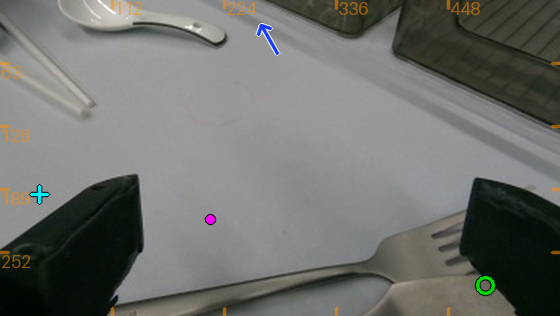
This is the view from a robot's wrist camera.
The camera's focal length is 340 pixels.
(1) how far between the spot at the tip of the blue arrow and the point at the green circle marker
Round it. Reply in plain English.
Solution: Straight line: 21 cm.
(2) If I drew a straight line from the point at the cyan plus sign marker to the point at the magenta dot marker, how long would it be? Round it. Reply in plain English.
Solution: My estimate is 9 cm.
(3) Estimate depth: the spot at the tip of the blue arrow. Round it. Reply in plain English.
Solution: The depth is 25 cm.
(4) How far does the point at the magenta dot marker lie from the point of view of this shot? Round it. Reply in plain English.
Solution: The camera is 15 cm from the point at the magenta dot marker.
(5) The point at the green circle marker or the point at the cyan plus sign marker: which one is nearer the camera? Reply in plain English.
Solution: The point at the green circle marker, by the look of it.
